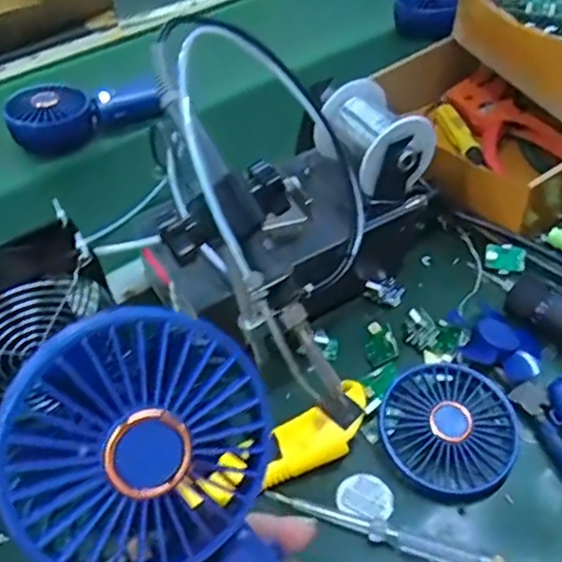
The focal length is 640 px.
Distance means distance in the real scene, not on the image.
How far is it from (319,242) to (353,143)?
0.255ft

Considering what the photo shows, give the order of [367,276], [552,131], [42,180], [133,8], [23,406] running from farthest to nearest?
1. [133,8]
2. [42,180]
3. [552,131]
4. [367,276]
5. [23,406]

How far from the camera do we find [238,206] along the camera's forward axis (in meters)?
0.319

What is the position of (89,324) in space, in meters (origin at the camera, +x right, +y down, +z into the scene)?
(-0.059, 0.013, 0.198)

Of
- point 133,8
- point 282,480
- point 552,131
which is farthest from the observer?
point 133,8

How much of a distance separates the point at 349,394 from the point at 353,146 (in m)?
0.176

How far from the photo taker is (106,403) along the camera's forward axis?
0.651 ft

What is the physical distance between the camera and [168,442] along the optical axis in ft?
0.673

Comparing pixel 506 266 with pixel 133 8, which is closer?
pixel 506 266

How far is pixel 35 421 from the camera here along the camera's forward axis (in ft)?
0.628

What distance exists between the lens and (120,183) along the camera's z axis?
2.292 ft

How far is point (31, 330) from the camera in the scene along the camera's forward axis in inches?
16.04

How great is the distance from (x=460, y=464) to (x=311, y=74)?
2.225 ft

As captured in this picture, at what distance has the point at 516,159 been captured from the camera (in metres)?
0.621

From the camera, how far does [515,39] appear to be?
1.786ft

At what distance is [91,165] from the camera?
689 mm

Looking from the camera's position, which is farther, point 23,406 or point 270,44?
point 270,44

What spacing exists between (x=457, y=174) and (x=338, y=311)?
0.150m

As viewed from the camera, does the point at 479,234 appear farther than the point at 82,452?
Yes

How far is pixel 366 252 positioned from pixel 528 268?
0.130 metres

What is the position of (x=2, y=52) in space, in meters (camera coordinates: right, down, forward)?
(-0.356, -0.292, 0.820)

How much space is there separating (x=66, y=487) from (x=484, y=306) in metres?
0.355

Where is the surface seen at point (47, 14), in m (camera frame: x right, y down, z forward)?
(-0.301, -0.343, 0.827)
